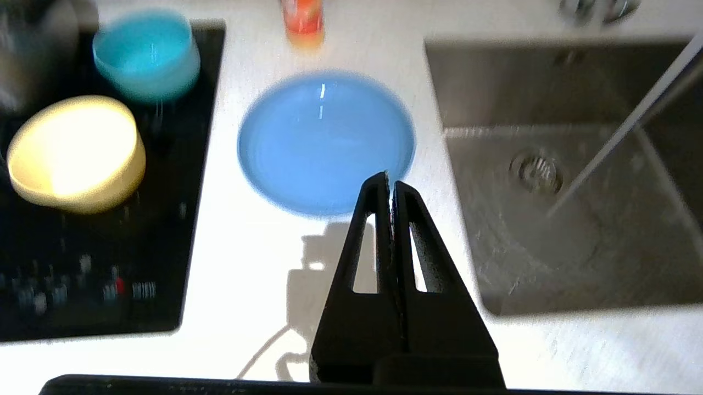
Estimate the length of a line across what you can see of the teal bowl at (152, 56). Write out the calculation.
True size ≈ 11.2 cm
Edges: (100, 73), (195, 43)
Apparent size = √((195 − 100)² + (73 − 43)²) = 100 px
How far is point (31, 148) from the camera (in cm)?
36.4
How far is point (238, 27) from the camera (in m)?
0.519
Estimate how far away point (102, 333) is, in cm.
32.5
